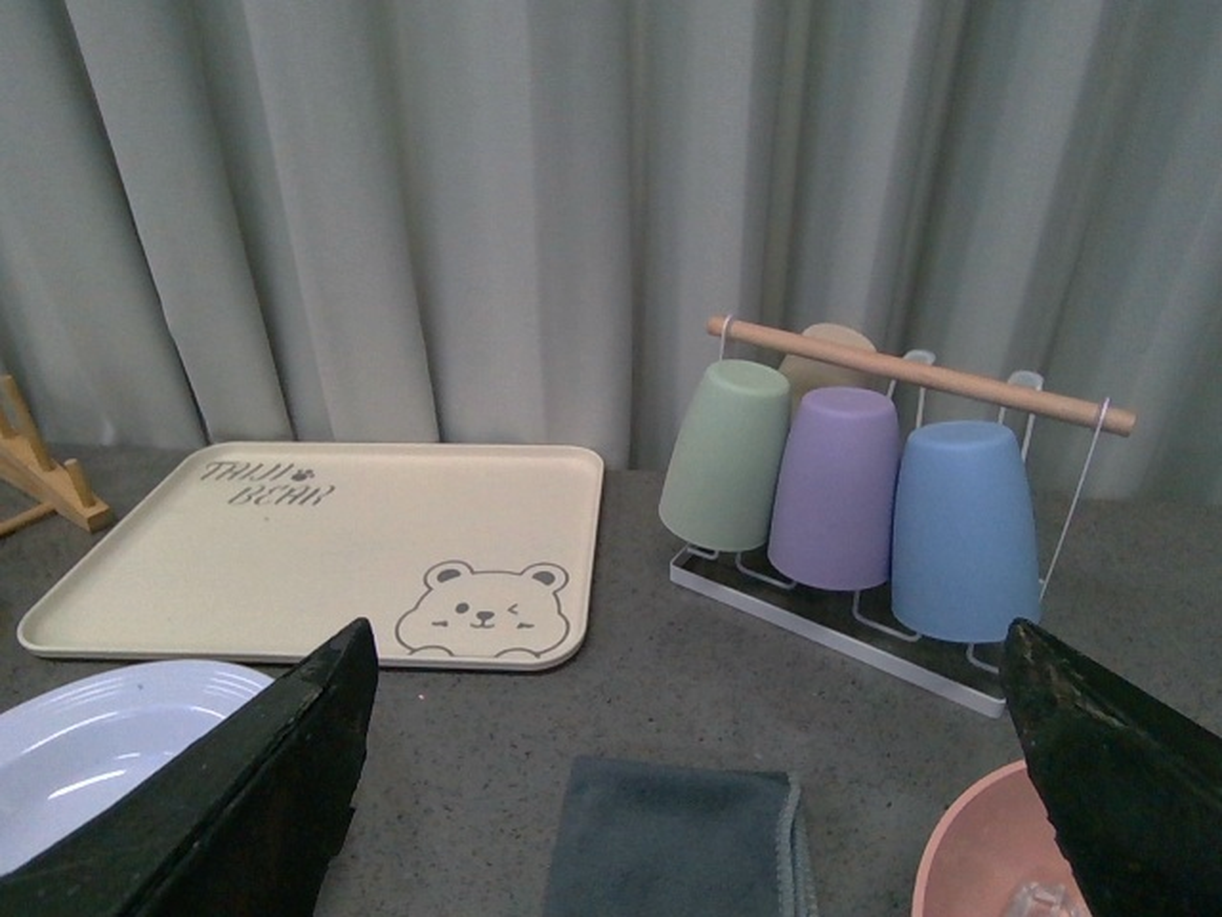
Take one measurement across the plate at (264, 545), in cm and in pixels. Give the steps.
Real size ≈ 38.8 cm
Edge pixels: (94, 546), (592, 560)
Size in pixels = √((592 - 94)² + (560 - 546)²) = 498 px
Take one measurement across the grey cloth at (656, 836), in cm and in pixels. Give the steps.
Real size ≈ 11.8 cm
Edge pixels: (558, 836), (804, 836)
Size in pixels = 804 - 558 = 246 px
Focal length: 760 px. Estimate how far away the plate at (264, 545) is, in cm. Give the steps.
Distance = focal length × real size / size in pixels = 760 × 38.8 / 498 = 59.2 cm
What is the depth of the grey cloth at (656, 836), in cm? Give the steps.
Distance = focal length × real size / size in pixels = 760 × 11.8 / 246 = 36.5 cm
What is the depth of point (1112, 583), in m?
0.55
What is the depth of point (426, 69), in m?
0.55
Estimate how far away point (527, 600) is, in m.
0.53
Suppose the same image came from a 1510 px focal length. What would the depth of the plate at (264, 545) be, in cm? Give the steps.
Distance = focal length × real size / size in pixels = 1510 × 38.8 / 498 = 117.6 cm
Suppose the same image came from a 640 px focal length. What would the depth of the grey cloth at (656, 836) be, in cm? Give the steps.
Distance = focal length × real size / size in pixels = 640 × 11.8 / 246 = 30.7 cm
